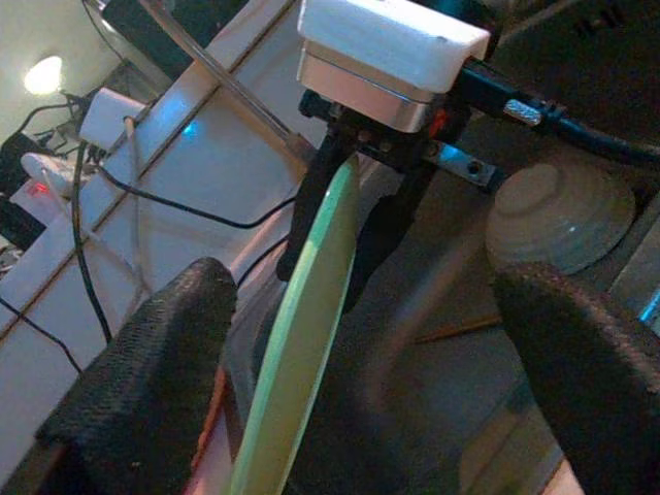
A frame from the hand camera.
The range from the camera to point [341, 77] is 11.4 cm.
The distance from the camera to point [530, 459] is 14.1 cm.
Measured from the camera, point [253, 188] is 55.1 cm away.
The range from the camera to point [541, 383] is 8.6 cm.
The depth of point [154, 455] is 6.4 cm.
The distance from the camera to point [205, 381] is 8.3 cm.
